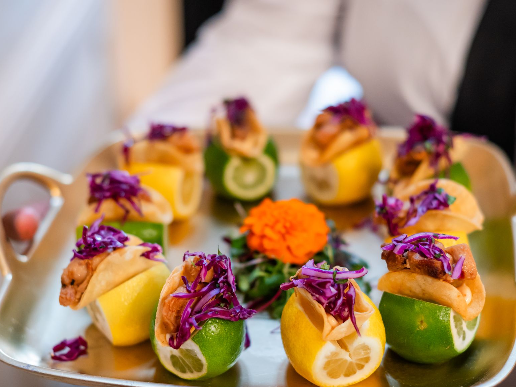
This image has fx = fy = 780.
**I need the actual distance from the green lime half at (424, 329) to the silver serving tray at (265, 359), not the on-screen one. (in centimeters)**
9.9cm

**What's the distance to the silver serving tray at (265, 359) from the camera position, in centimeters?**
47.5cm

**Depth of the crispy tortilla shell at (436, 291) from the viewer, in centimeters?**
44.2cm

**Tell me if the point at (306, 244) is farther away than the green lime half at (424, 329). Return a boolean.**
true

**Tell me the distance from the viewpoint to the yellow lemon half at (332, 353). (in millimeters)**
432mm

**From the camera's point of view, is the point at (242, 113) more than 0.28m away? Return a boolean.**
true

